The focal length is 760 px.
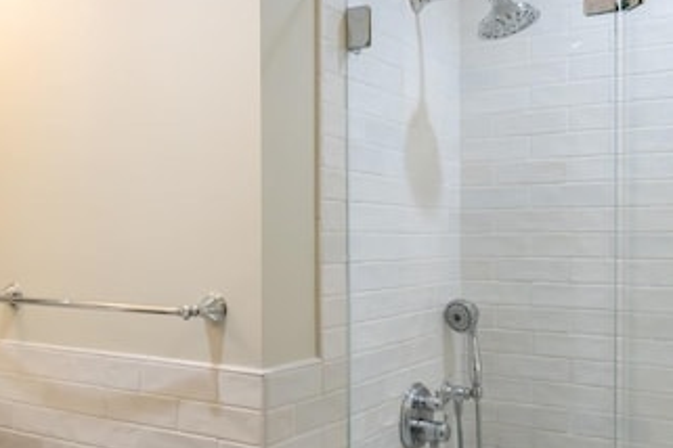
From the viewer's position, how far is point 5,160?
77.8 inches

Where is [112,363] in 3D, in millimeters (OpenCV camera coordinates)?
(-533, 331, 1744)

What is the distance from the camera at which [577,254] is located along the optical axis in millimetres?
2279

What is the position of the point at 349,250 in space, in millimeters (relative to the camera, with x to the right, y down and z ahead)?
(28, 67, 1906)

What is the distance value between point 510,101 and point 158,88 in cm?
111

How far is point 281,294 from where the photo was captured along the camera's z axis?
1649 millimetres

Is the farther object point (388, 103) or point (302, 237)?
point (388, 103)

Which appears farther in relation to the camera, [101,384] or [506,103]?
[506,103]

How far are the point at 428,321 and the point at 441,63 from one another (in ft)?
2.46

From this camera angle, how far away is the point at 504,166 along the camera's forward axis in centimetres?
236

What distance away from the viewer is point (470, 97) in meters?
2.36

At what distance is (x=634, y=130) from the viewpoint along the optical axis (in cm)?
219

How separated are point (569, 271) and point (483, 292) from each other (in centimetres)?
25

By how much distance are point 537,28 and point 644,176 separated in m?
0.51

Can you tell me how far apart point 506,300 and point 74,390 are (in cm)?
128

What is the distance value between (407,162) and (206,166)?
2.37 ft

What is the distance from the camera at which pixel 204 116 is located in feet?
5.42

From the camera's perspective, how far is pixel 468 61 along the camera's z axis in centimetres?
231

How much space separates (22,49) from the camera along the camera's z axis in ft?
6.39

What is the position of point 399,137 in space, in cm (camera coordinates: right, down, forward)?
(17, -24, 215)

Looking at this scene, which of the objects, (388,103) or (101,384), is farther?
(388,103)
